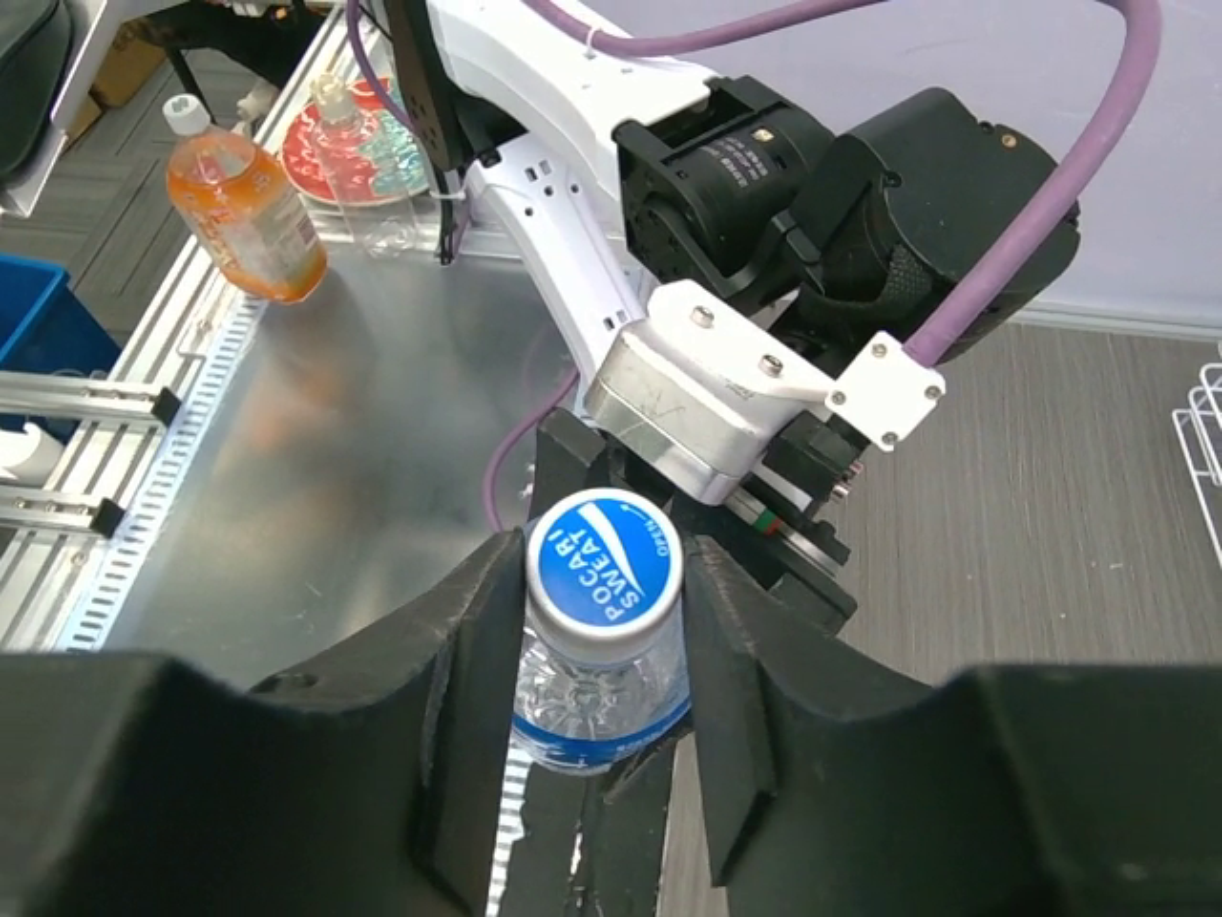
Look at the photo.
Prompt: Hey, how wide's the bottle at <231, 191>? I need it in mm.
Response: 95 mm

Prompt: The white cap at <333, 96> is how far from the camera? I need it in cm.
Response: 64.3 cm

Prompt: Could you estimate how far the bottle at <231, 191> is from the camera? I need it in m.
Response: 0.642 m

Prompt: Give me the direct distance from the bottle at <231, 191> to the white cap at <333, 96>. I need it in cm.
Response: 12.1 cm

